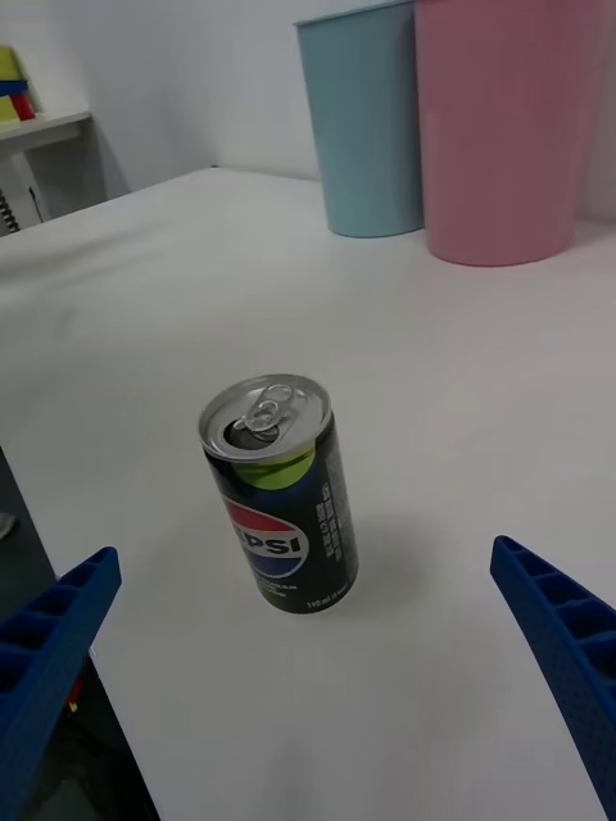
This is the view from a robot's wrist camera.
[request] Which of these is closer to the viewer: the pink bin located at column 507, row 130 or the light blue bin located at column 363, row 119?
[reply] pink bin
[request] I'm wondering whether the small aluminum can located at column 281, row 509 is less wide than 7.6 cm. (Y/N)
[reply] Y
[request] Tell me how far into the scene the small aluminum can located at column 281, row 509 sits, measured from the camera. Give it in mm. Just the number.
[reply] 186
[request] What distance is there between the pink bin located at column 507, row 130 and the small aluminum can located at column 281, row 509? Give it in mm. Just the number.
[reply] 400
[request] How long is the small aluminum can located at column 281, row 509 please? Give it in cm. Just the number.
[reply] 11.0
